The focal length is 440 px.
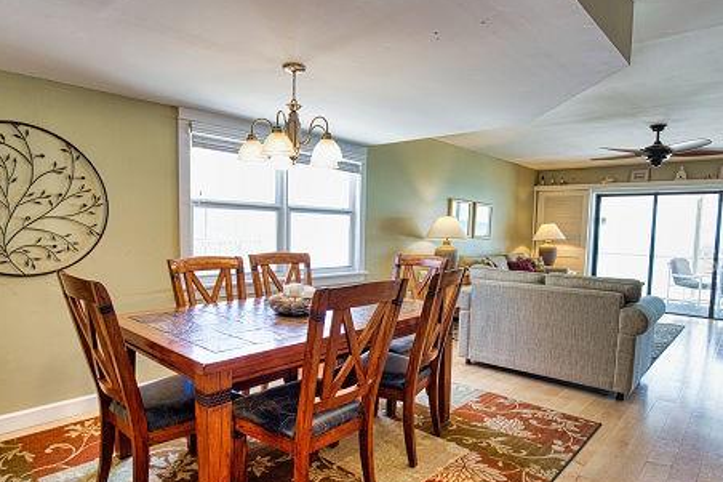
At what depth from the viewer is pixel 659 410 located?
9.64 feet

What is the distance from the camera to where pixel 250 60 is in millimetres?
2406

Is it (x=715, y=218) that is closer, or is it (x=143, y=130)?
(x=143, y=130)

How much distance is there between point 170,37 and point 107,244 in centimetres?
155

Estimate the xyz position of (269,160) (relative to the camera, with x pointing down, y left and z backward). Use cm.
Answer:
(-42, 49, -235)

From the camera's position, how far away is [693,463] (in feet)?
7.40

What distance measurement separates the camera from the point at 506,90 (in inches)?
111

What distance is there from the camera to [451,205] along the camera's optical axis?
5820 millimetres

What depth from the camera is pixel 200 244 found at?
3526mm

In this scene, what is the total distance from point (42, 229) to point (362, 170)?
2822 millimetres

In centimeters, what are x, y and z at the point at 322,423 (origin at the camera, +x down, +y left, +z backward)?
(73, 16, -172)

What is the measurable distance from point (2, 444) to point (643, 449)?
3.62 meters

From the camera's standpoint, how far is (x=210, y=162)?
356 cm

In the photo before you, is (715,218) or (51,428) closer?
(51,428)

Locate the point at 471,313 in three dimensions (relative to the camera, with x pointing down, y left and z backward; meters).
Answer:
(0.64, -0.97, -3.83)

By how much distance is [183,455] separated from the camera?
2.30 metres

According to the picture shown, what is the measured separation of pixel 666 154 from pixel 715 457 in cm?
298

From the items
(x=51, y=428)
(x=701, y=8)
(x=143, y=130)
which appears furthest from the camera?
(x=143, y=130)

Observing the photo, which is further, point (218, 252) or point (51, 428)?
point (218, 252)

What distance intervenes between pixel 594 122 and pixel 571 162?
8.96ft

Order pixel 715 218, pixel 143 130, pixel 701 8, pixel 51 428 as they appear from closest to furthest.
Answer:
pixel 701 8 → pixel 51 428 → pixel 143 130 → pixel 715 218

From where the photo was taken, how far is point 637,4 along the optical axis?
2.23 meters

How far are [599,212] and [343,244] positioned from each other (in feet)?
16.5
